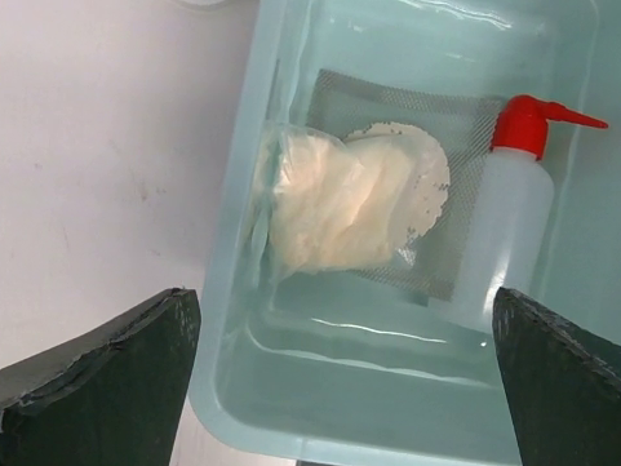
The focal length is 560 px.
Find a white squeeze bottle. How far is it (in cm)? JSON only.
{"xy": [514, 198], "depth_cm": 34.1}
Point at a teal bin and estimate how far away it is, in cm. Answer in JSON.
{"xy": [580, 10], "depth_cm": 36.0}
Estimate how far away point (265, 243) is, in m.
0.331
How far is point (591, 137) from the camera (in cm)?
33.4
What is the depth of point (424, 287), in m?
0.354
